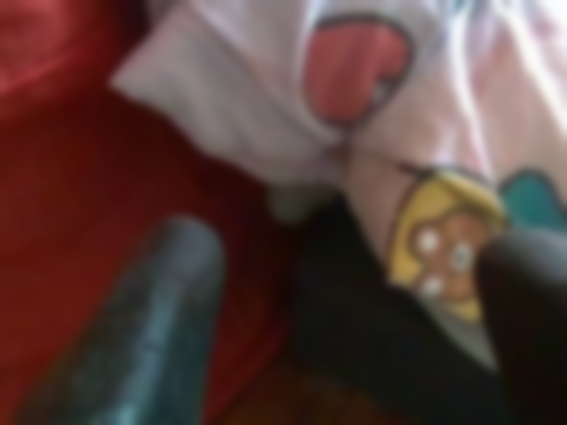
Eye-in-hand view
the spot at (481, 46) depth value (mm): 289
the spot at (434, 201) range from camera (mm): 278
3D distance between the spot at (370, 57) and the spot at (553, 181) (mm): 106
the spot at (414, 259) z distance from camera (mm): 281
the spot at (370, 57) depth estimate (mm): 277
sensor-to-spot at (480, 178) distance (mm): 272
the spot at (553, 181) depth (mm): 270
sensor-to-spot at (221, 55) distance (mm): 259
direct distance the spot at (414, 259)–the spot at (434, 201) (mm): 30
